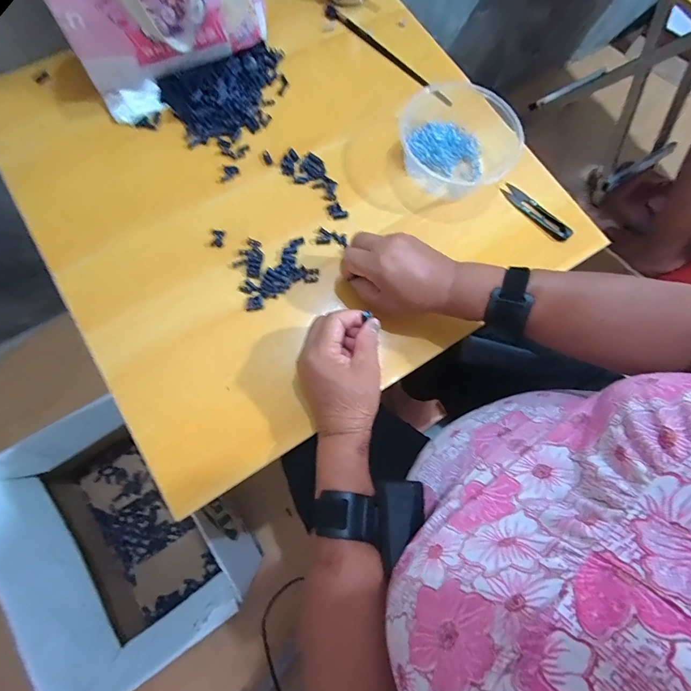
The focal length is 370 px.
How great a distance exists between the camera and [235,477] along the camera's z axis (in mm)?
360

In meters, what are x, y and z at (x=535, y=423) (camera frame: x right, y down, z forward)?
(0.159, 0.066, 0.314)

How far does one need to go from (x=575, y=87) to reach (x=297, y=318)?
1263 mm

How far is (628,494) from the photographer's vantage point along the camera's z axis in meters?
0.198

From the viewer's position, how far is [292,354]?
0.405m

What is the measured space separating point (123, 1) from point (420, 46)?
0.374 m

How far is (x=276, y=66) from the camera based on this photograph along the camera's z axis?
1.650 feet

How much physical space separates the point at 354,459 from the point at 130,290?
0.297 m

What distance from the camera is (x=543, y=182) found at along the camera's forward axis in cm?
48.9

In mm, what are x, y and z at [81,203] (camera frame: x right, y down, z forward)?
(-305, -163, 413)

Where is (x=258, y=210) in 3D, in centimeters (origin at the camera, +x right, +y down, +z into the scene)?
(-10.7, -16.4, 44.5)

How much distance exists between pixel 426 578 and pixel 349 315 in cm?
22.1

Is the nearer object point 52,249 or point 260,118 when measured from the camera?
point 52,249

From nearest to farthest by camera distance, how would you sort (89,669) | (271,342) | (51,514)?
(271,342)
(89,669)
(51,514)

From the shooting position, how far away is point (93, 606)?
591 millimetres

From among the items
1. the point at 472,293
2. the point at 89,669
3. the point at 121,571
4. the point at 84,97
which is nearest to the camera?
the point at 472,293

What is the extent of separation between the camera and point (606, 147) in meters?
1.259

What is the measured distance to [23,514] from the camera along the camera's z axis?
58.8cm

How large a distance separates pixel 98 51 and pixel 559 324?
1.883ft

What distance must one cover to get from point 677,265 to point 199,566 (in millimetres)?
1366

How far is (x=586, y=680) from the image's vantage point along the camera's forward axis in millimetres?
152

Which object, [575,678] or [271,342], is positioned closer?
[575,678]
